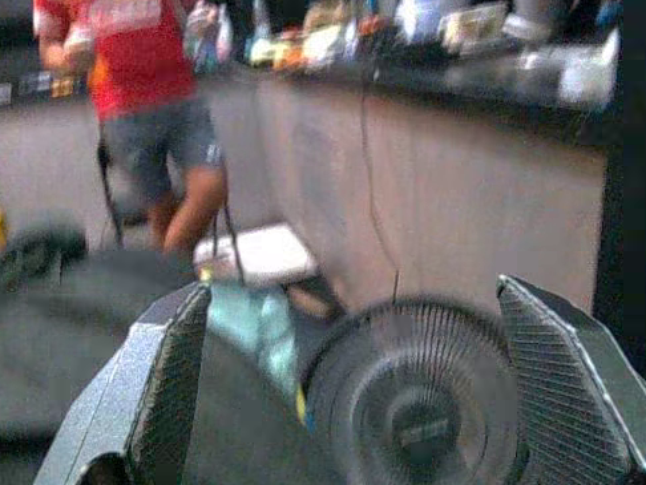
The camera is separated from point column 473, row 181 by 884 millimeters.
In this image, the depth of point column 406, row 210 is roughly 1138 millimeters.
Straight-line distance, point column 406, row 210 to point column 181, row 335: 1069 millimeters.
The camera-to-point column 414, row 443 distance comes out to 626 millimeters.
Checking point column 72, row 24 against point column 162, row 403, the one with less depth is point column 162, row 403.
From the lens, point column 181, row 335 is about 90 millimeters away.
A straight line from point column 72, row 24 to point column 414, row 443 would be 1339 millimeters long.
